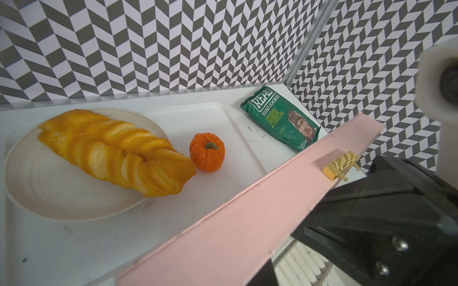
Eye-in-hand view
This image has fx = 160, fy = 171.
**Question:** Tell me: is the white tray seen at (235, 129) closer to or farther from the camera than the glazed orange pastry?
**Answer:** Farther.

**Question:** Relative to the white tray seen at (235, 129), is the glazed orange pastry on the left or the right in the image?
**Answer:** Left.

**Question:** Toward the small orange pumpkin: must the glazed orange pastry shift left or right in the frame?
**Answer:** Right.

**Question:** Based on the photo, is the small orange pumpkin too wide to grip with fingers that open to 0.03 m?
**Answer:** Yep.

